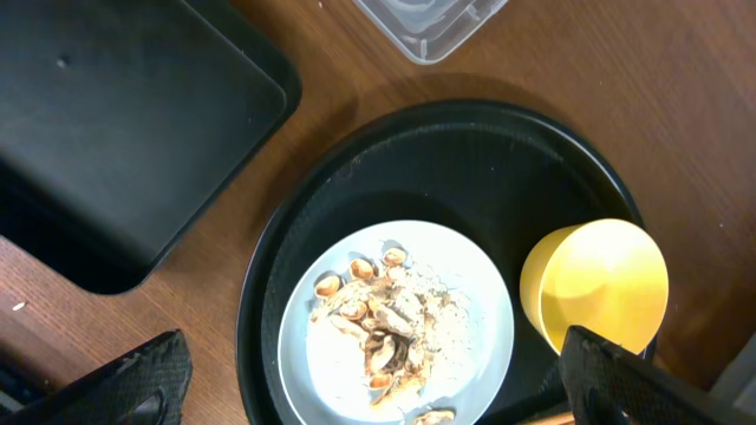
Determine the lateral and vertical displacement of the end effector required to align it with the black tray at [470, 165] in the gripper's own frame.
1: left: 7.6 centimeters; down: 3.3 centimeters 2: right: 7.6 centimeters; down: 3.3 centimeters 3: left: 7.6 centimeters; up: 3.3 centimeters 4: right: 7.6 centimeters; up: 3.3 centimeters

2

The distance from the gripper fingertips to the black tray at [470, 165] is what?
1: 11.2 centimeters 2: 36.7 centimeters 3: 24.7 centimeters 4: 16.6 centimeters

3

